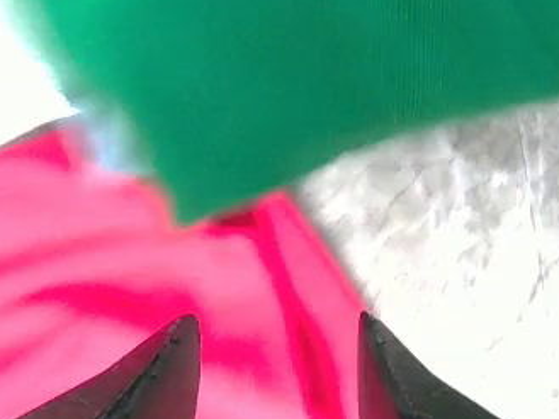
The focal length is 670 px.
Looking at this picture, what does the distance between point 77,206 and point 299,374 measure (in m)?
0.09

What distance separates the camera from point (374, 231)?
18.9cm

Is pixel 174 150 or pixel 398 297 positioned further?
pixel 398 297

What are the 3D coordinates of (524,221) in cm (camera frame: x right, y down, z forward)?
(6.9, 0.3, 18.6)

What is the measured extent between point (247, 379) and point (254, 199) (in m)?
0.10

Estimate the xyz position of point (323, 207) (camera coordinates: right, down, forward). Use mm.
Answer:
(12, 0, 187)

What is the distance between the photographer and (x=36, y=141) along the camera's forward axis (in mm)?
183

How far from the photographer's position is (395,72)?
10.7cm

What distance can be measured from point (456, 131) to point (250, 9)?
92mm

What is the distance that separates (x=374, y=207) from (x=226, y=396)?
0.08 metres

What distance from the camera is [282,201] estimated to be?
0.18m

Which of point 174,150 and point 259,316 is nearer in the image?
point 174,150

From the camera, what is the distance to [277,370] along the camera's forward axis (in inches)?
8.23

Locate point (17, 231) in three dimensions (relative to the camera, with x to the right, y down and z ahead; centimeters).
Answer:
(-7.5, 0.7, 19.4)

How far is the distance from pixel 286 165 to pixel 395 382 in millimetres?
44

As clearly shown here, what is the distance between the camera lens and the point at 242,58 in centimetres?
10.5

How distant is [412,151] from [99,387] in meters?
0.11

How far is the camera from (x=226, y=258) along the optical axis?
0.636 feet

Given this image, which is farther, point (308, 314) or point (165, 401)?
point (308, 314)

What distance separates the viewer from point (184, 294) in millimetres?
199

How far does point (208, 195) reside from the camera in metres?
0.12
